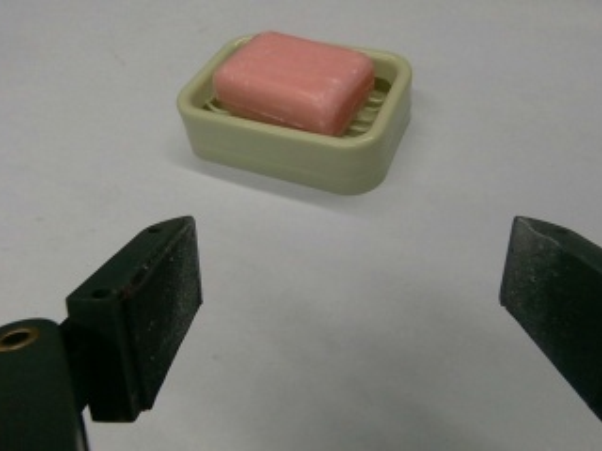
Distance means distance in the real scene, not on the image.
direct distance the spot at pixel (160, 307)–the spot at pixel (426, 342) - 4.8 inches.
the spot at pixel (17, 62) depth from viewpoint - 13.7 inches.
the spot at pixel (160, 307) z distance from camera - 3.1 inches.
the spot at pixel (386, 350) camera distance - 6.6 inches.
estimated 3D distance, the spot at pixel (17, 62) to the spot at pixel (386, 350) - 14.8 inches.
